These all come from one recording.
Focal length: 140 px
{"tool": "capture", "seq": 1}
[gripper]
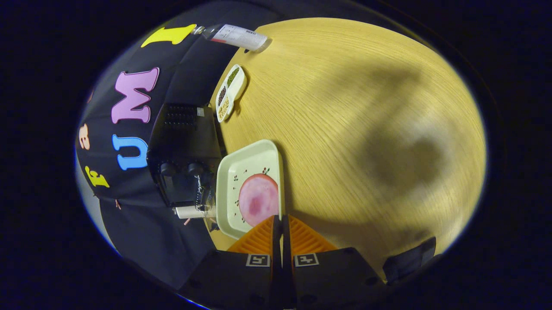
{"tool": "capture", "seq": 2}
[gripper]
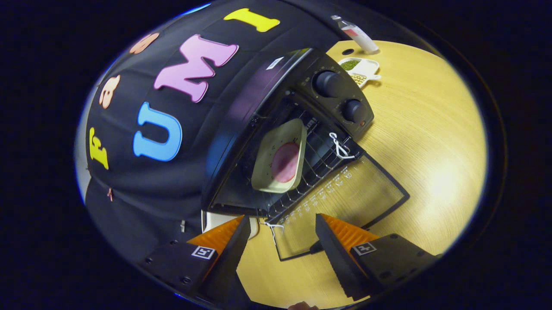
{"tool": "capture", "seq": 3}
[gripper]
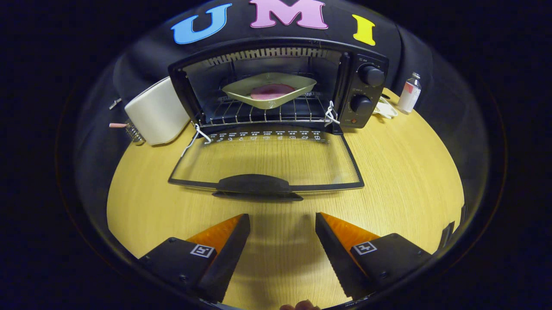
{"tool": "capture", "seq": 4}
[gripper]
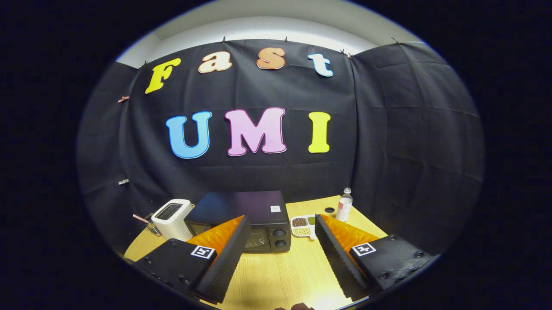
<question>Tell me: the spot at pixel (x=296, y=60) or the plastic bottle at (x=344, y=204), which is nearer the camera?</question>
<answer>plastic bottle at (x=344, y=204)</answer>
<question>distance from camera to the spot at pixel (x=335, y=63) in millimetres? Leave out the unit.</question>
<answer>860</answer>
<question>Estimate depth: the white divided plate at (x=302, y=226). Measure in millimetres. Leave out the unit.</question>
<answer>526</answer>
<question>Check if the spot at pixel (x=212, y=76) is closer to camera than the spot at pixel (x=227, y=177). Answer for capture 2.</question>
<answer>No</answer>
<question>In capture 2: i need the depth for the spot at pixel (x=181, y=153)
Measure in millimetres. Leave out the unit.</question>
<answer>604</answer>
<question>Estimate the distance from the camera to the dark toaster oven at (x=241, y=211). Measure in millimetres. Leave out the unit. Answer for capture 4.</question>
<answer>403</answer>
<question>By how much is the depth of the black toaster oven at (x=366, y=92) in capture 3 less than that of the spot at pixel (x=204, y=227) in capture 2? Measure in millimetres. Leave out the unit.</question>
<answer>105</answer>
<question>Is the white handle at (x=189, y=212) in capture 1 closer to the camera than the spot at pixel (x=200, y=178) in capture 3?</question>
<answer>No</answer>
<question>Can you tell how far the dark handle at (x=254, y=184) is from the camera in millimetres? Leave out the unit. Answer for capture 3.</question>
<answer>158</answer>
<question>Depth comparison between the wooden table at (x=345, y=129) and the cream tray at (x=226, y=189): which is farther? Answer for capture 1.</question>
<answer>cream tray</answer>
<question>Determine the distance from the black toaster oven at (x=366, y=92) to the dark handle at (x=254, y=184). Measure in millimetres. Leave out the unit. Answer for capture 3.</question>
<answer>224</answer>
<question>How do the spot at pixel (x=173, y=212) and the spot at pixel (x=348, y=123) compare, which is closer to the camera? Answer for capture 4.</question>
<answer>spot at pixel (x=173, y=212)</answer>
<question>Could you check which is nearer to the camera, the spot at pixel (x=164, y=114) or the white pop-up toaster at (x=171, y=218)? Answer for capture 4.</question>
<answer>white pop-up toaster at (x=171, y=218)</answer>
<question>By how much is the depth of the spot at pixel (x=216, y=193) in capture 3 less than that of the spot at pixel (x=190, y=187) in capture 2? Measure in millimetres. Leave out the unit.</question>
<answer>519</answer>
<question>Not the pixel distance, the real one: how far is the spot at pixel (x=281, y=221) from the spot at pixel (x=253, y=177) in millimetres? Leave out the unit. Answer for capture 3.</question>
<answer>74</answer>
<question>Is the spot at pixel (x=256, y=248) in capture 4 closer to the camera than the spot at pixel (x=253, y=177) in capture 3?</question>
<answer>No</answer>
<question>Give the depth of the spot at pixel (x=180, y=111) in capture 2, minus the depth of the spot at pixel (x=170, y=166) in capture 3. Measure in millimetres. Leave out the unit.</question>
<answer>260</answer>
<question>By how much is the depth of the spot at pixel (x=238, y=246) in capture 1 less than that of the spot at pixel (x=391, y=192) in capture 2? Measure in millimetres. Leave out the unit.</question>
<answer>79</answer>
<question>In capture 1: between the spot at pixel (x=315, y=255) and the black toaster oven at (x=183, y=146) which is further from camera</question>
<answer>black toaster oven at (x=183, y=146)</answer>
